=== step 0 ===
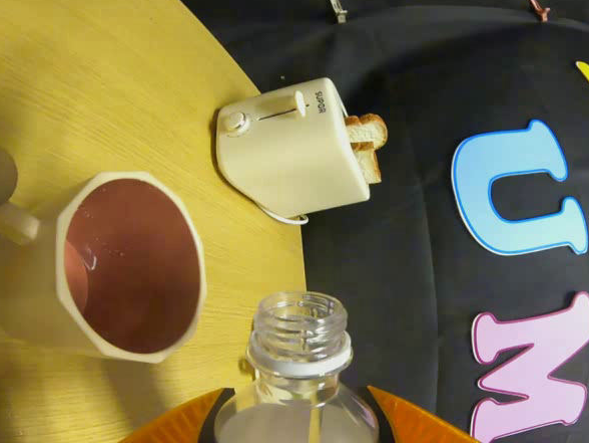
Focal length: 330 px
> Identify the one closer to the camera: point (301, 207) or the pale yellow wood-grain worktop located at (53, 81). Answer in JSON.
{"answer": "pale yellow wood-grain worktop located at (53, 81)"}
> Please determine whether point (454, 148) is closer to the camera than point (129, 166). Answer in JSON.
{"answer": false}
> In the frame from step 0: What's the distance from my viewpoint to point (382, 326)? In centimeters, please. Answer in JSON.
{"answer_cm": 58.1}
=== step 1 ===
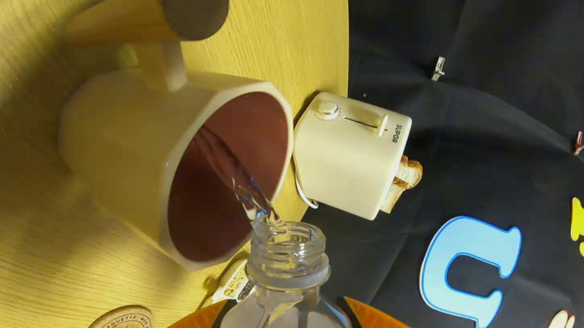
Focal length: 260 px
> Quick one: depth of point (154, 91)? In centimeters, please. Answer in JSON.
{"answer_cm": 7.4}
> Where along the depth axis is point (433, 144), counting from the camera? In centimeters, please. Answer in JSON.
{"answer_cm": 75.4}
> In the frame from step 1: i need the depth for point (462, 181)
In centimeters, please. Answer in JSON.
{"answer_cm": 65.7}
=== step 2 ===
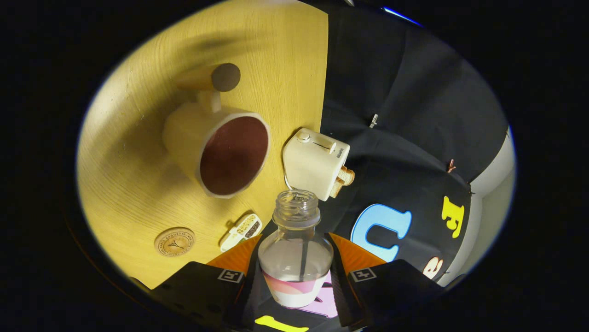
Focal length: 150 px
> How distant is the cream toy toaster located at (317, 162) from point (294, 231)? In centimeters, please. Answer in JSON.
{"answer_cm": 27.9}
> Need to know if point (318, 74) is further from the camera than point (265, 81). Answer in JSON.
{"answer": true}
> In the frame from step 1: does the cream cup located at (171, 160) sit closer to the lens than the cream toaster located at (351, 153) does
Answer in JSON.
{"answer": true}
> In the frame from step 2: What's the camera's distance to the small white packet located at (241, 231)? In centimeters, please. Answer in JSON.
{"answer_cm": 34.9}
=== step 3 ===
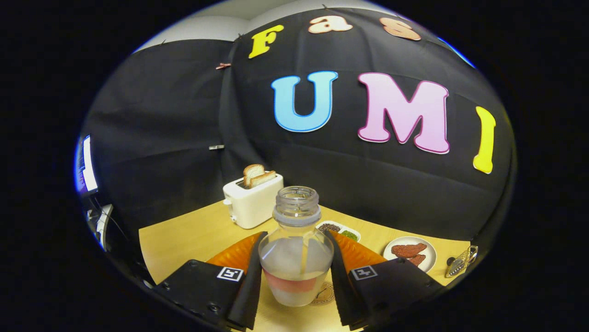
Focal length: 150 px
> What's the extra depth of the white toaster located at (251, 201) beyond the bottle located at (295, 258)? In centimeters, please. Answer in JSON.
{"answer_cm": 36.1}
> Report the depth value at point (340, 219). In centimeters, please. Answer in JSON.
{"answer_cm": 54.1}
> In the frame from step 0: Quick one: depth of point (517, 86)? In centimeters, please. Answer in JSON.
{"answer_cm": 62.7}
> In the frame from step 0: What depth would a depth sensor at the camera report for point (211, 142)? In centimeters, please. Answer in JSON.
{"answer_cm": 41.3}
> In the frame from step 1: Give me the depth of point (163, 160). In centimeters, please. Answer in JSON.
{"answer_cm": 6.0}
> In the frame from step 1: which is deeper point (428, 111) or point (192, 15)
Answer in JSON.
{"answer": "point (428, 111)"}
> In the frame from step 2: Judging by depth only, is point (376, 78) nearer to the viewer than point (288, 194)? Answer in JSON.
{"answer": false}
